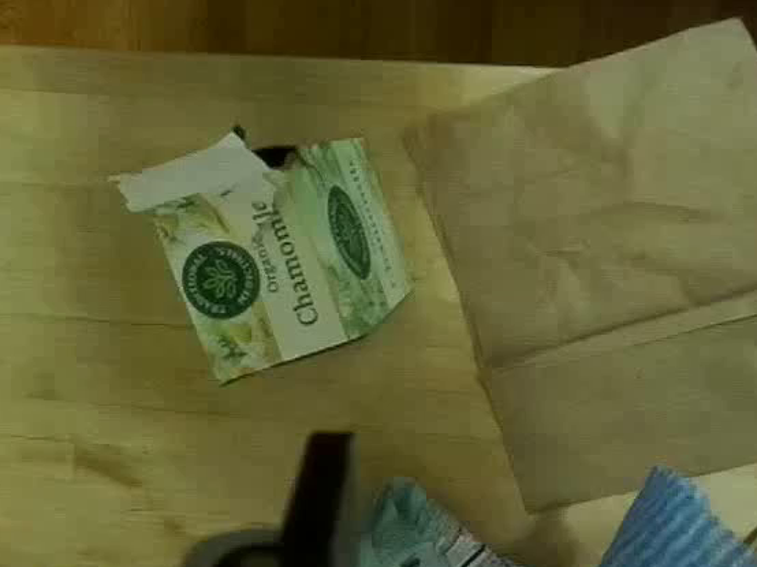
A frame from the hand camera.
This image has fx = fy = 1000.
**Question:** Thinking about their actual sizes, which is smaller, the green label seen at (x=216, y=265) or the brown paper bag seen at (x=606, y=176)?
**Answer:** green label

**Question:** When the brown paper bag seen at (x=606, y=176) is moved to the green label, is the motion up or down in the image?
**Answer:** down

**Question:** To put the brown paper bag seen at (x=606, y=176) where the green label is, should it go right or left in the photo?
**Answer:** left

